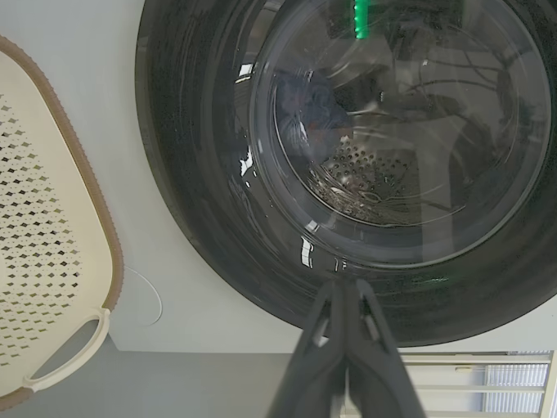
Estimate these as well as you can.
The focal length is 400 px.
Relative to the camera, the spot at 68,404 sits at a depth of 56.0 cm.
As far as I can tell, the spot at 99,366 is 61.6 cm from the camera.
Out of the spot at 209,222 and the spot at 131,287, the one further from the camera is the spot at 131,287.
When the spot at 245,285 and the spot at 411,94 are compared by distance to the camera, the closer is the spot at 411,94.
The distance from the camera to the spot at 336,249 comes out to 44.1 cm.
